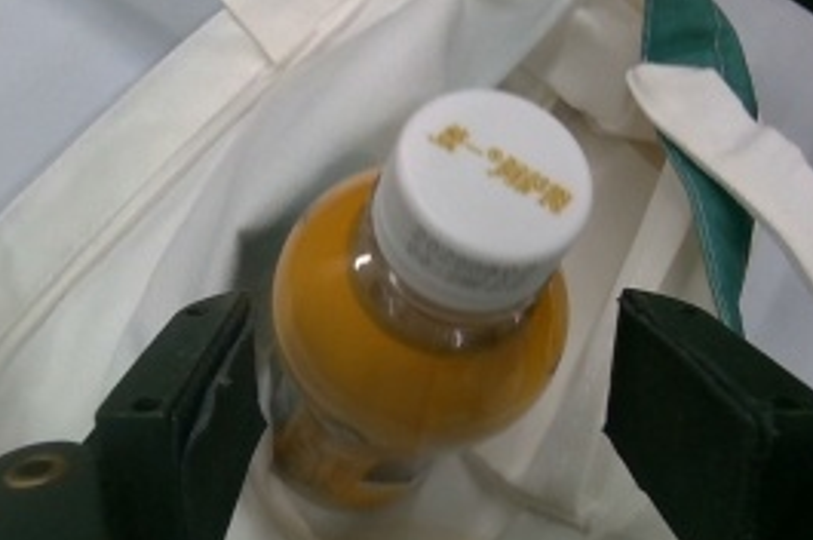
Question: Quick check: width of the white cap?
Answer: 1.0 inches.

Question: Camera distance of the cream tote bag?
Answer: 9.6 inches.

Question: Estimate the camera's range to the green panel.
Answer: 8.7 inches.

